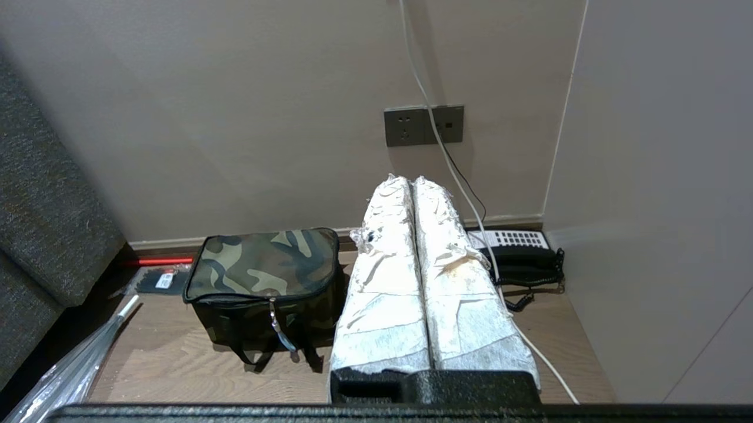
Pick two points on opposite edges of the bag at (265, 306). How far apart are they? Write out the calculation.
Actual size ~ 27.8 cm
Endpoints: (260, 233), (269, 358)
Apparent size = sqrt((269 - 260)**2 + (358 - 233)**2) = 125 px
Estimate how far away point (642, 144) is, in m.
0.57
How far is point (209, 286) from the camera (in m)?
0.78
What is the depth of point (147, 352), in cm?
87.0
